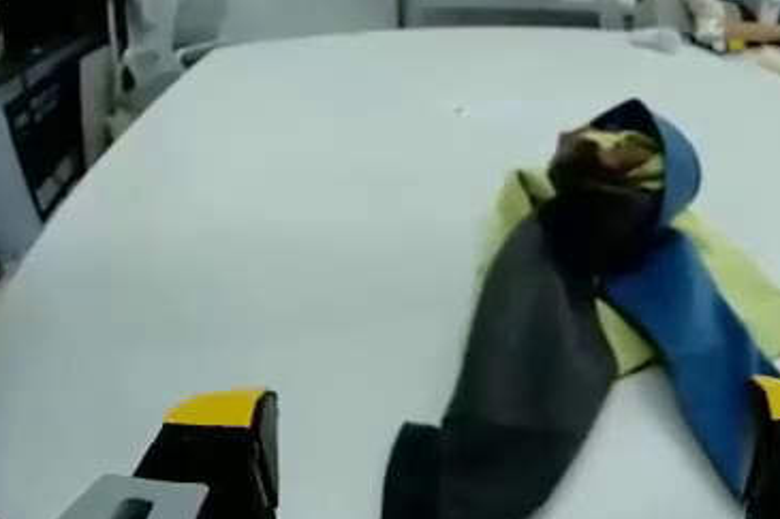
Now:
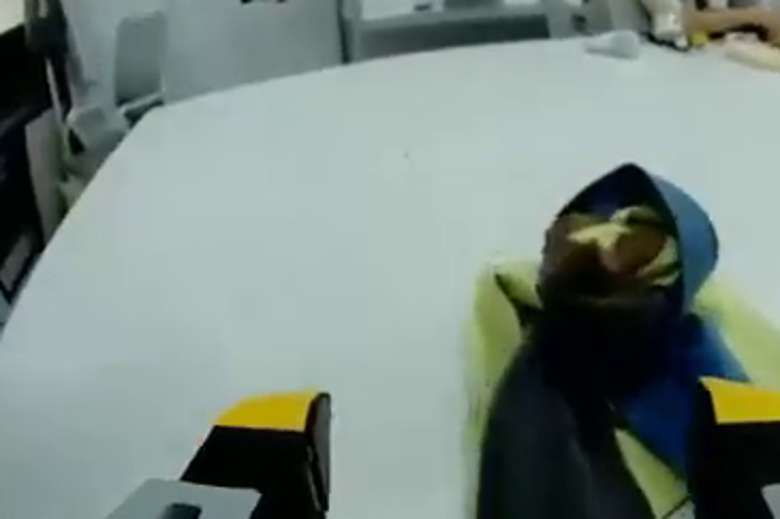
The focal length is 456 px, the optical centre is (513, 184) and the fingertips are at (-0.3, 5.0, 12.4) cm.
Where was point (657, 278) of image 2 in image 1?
[644, 181]
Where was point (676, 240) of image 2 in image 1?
[663, 157]
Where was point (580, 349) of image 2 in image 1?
[577, 225]
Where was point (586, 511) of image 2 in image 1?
[560, 356]
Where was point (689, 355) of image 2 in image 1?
[667, 261]
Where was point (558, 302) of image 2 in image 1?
[564, 182]
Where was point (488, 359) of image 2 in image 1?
[501, 230]
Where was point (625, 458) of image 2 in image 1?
[601, 322]
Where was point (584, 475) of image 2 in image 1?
[564, 328]
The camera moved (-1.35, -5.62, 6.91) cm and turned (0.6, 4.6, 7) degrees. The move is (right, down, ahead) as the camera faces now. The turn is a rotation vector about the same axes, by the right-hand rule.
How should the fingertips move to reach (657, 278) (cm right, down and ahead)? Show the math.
Match in image 1: (644, 181)
Lens distortion: small
Without the rotation = (644, 181) rotated by (-0.6, -4.6, -7) degrees = (604, 172)
Parallax in y = 172 - 278 = -106 px
Pixels from centre = 172 - 184 = -12 px
Depth = (focal length × move down - pixels from centre × move ahead) / parallax = (456 × (-5.62) - (-12) × 6.91) / (-106) = (-2562.72 - (-82.92)) / (-106) = -2479.8 / (-106) = 23.4 cm
Right of the camera ≈ 7.7 cm
Down from the camera ≈ 5.1 cm
Offset = (right, down, depth) - fingertips = (7.7, 5.1, 23.4) - (-0.3, 5.0, 12.4) = (8.0, 0.1, 11.0) cm
Between the fingers? no
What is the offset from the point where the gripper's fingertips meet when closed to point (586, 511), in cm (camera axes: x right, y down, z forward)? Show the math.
Match in image 1: (560, 356)
Lens distortion: too large to triangulate
Estimated depth ≈ 14.3 cm
Right of the camera ≈ 2.9 cm
Down from the camera ≈ 12.8 cm
Offset = (right, down, depth) - fingertips = (2.9, 12.8, 14.3) - (-0.3, 5.0, 12.4) = (3.2, 7.8, 1.9) cm
Between the fingers? no
